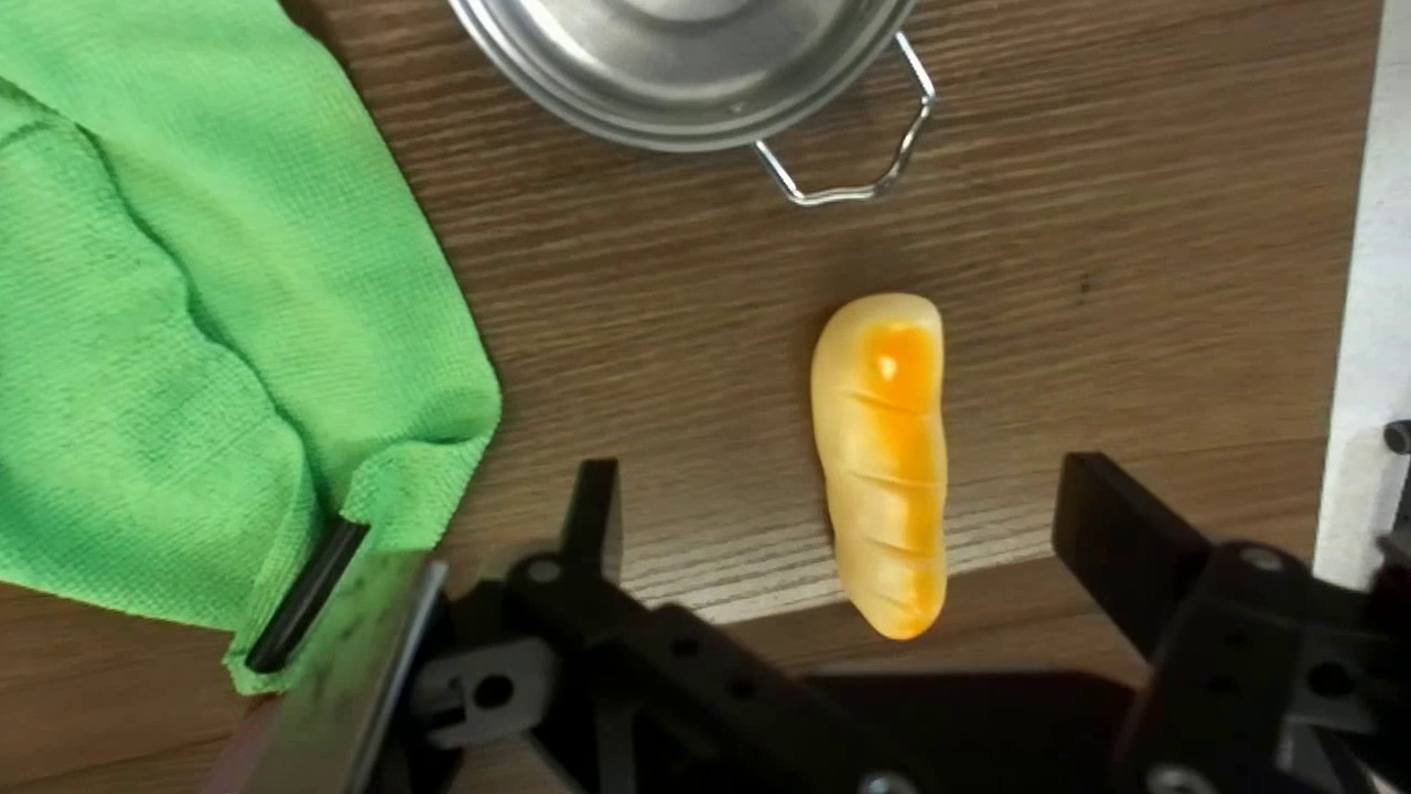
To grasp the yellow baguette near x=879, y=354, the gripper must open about 32 millimeters.
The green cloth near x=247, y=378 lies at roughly 209 millimeters from the camera.
